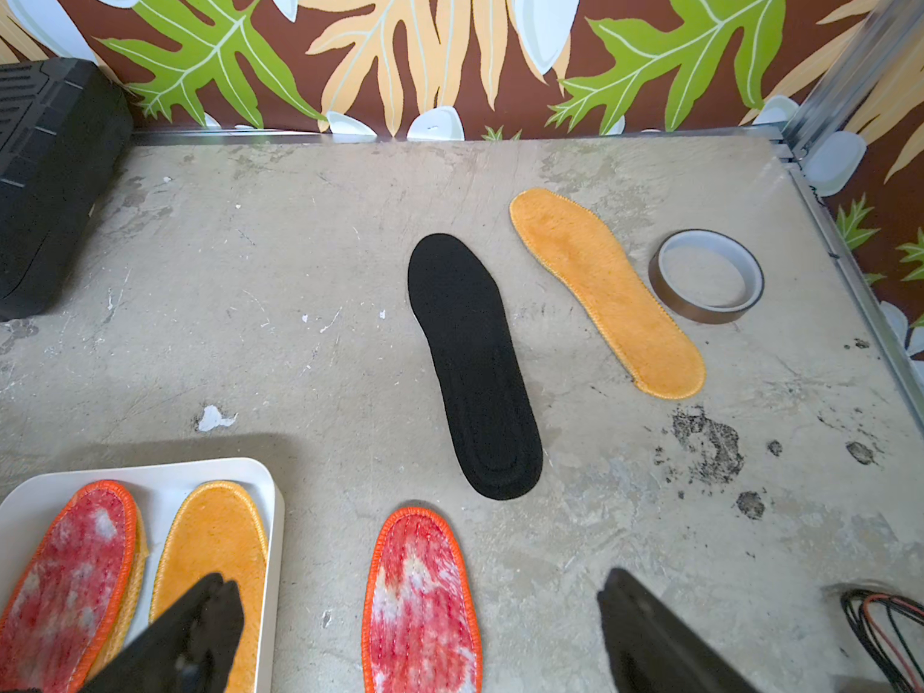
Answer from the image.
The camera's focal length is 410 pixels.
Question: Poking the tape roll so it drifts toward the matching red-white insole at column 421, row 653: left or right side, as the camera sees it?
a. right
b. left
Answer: a

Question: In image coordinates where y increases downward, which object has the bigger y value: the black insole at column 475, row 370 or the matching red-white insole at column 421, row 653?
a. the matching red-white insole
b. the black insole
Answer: a

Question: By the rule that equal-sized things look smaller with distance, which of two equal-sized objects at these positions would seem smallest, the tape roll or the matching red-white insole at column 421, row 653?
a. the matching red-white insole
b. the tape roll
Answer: b

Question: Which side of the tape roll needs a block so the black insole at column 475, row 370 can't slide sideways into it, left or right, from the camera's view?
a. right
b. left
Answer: b

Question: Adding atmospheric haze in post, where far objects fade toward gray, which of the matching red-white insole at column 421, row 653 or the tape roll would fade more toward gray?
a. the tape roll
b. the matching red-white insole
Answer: a

